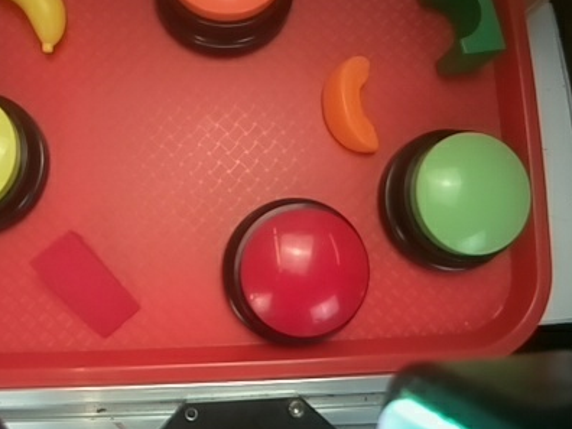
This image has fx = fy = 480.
Prompt: How far is point [295, 159] from where the picture was taken, in cm?
Response: 30.7 cm

Prompt: How much distance separates the camera from the red button at [298, 269], in cm?
Response: 26.6 cm

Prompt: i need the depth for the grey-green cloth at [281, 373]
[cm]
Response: I can't tell, because I don't see any grey-green cloth.

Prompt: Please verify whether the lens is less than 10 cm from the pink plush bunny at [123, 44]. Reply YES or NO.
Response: I can't tell, because I don't see any pink plush bunny.

